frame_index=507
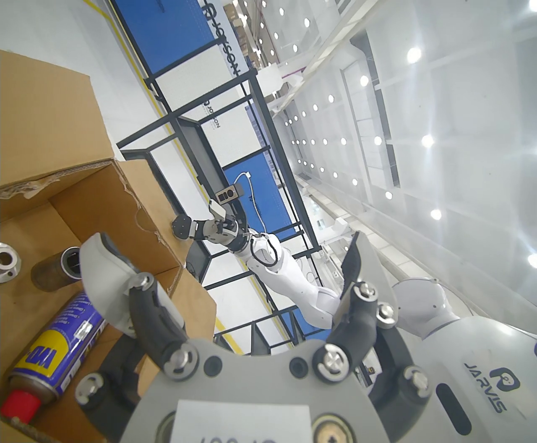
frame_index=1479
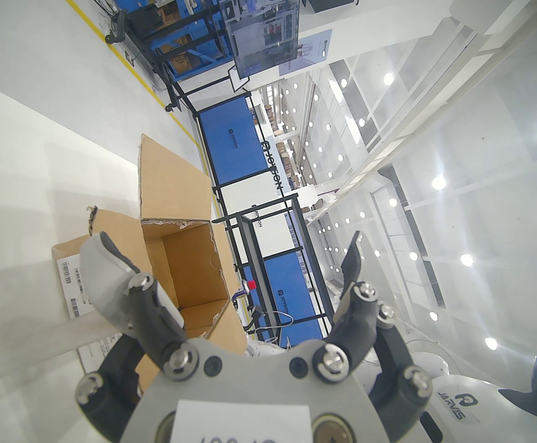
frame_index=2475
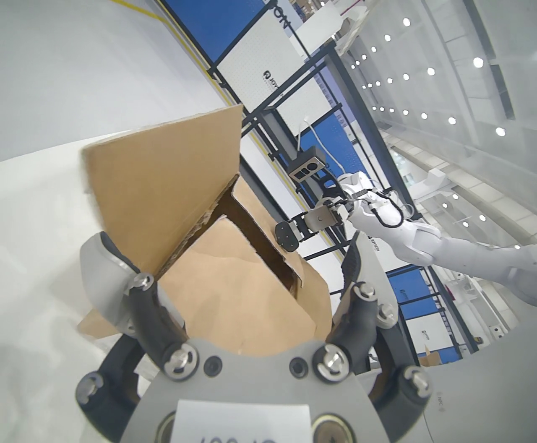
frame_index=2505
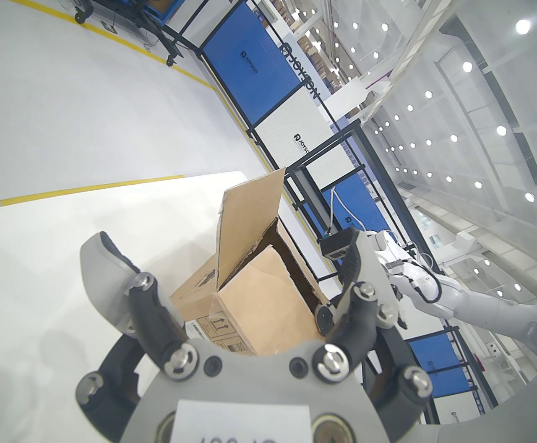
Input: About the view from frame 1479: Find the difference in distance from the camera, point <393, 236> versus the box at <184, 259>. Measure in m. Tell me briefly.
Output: Roughly 4.32 meters farther from the camera.
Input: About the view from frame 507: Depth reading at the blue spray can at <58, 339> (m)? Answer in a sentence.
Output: The blue spray can at <58, 339> sits about 0.23 meters away.
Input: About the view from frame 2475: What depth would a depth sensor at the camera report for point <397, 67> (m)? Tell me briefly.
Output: Close to 4.38 meters.
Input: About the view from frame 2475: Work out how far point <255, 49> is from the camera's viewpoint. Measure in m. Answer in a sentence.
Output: Point <255, 49> sits about 2.40 meters away.
